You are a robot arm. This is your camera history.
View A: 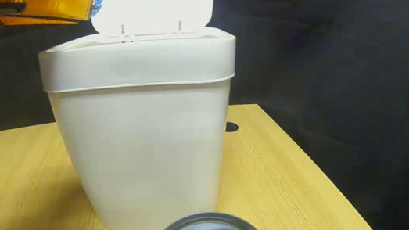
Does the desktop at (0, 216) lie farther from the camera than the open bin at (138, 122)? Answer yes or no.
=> Yes
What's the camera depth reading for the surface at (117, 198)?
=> Around 258 mm
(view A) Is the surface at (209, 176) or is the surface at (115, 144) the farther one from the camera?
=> The surface at (209, 176)
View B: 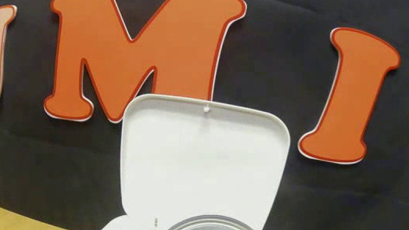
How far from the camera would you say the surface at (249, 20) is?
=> Around 378 mm
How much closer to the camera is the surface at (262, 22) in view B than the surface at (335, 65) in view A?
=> 237 mm
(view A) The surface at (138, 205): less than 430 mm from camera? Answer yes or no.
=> Yes
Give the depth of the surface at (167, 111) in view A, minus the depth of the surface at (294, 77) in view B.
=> -181 mm
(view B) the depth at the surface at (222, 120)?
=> Around 258 mm
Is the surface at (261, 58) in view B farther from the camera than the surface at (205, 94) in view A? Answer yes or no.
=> Yes
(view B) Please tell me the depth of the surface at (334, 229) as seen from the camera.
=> Around 476 mm
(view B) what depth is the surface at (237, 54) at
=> Around 394 mm
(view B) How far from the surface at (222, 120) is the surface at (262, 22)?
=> Around 230 mm
